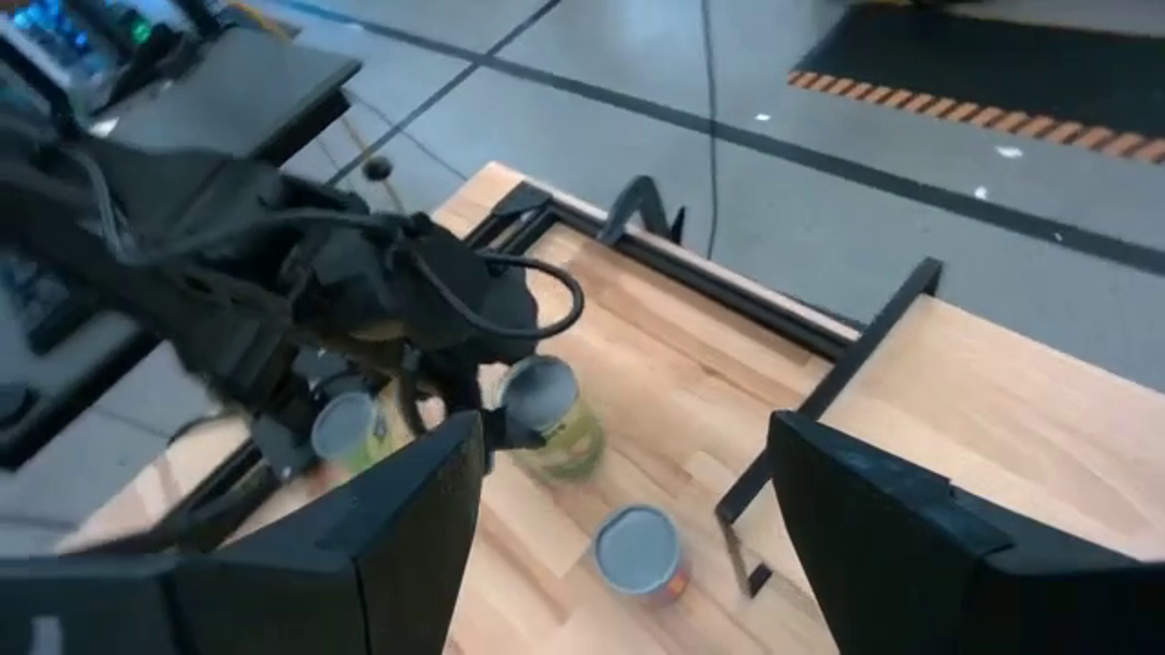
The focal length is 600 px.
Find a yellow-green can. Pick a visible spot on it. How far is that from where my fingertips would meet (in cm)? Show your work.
Where the fingertips would meet: at (636, 431), depth ≈ 10.9 cm
Yellow-green can: at (350, 430), depth ≈ 54.5 cm
Forward = object depth - fingertip depth = 54.5 - 10.9 = 43.6 cm
Right of the fingertips ≈ -22.1 cm
Down from the fingertips ≈ 7.3 cm
Distance = √(forward² + right² + down²) = √(43.6² + (-22.1)² + 7.3²) = 49.4 cm
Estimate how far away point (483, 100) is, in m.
2.684
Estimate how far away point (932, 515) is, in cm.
6.7
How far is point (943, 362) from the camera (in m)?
0.347
